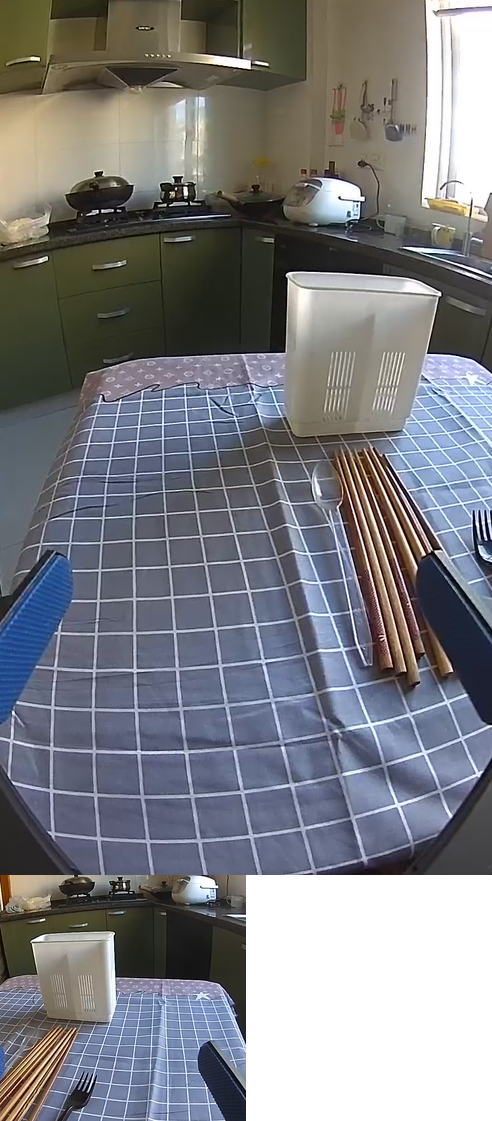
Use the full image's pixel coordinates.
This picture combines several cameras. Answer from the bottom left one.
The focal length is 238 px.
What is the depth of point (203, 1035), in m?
0.37
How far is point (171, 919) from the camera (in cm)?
155.5
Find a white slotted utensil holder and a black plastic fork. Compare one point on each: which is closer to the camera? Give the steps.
White slotted utensil holder: pixel (76, 977), depth ≈ 40.8 cm
Black plastic fork: pixel (62, 1120), depth ≈ 24.0 cm
Compare the depths: 24.0 < 40.8
Answer: black plastic fork
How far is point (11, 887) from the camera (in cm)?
215.8
